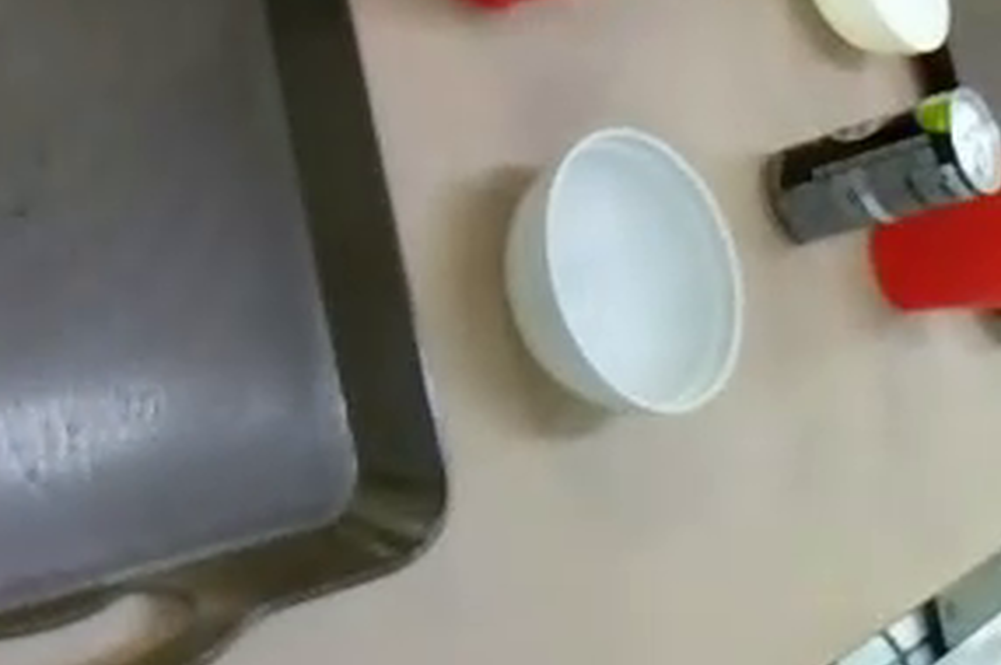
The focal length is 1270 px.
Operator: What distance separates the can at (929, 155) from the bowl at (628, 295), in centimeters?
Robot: Approx. 15.5 centimeters.
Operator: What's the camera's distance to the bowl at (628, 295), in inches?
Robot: Approx. 20.7 inches.
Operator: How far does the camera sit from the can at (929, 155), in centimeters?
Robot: Approx. 55.4 centimeters.
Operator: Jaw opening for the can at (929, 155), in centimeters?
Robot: Approx. 4.6 centimeters.
